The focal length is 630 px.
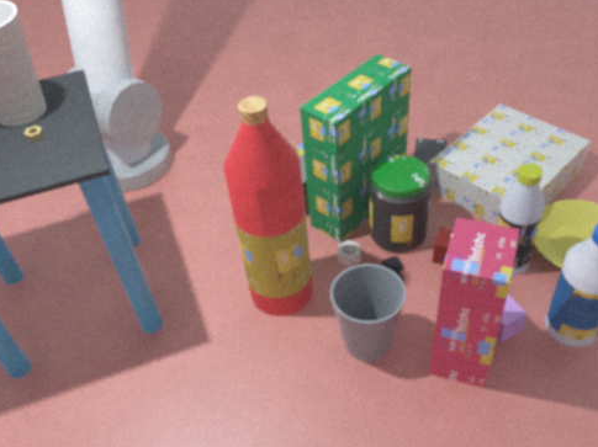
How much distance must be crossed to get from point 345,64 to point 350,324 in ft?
2.397

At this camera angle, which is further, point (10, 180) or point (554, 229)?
point (554, 229)

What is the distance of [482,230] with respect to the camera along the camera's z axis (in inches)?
25.95

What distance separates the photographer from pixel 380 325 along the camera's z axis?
0.717 meters

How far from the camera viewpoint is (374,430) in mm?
721

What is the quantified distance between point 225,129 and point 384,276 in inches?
20.59

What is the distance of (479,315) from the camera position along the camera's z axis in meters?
0.657

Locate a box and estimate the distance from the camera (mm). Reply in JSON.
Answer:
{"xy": [353, 140], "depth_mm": 838}

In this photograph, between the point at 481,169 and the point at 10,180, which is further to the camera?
the point at 481,169

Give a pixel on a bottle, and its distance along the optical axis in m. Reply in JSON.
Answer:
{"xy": [523, 212], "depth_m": 0.784}

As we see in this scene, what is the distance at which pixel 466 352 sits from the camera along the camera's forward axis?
0.709 metres

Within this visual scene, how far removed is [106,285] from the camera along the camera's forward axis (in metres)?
0.918

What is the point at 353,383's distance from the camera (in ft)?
2.517

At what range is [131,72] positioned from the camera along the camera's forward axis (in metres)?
0.991

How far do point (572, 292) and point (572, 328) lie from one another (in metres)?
0.061

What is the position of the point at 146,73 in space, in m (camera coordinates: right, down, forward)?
(-0.318, -0.314, 1.334)

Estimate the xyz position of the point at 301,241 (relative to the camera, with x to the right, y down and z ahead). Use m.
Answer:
(0.004, 0.023, 0.778)

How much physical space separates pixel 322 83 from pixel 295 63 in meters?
0.098

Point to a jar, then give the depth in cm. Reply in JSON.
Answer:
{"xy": [400, 203], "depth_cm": 84.1}
